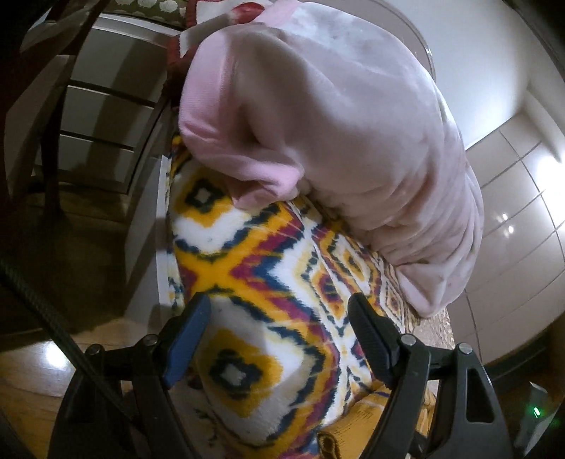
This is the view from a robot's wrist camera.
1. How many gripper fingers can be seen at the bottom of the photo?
Two
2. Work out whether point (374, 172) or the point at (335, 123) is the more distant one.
point (374, 172)
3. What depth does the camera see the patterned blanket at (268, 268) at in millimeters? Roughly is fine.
147 mm
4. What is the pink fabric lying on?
It is lying on a surface covered with a colourful patterned cloth.
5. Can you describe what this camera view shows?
A soft, pale pink piece of fabric lies bunched up on a cover with a bold pattern of yellow, white, maroon and dark blue. Dark gripper fingers reach in from the bottom edge. A shiny floor is visible on the left, and a pale wall and panelled surface are on the right.
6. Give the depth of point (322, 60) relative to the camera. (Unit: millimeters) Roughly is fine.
126 mm
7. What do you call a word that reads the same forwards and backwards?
A palindrome
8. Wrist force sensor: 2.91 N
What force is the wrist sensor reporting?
2.91 N
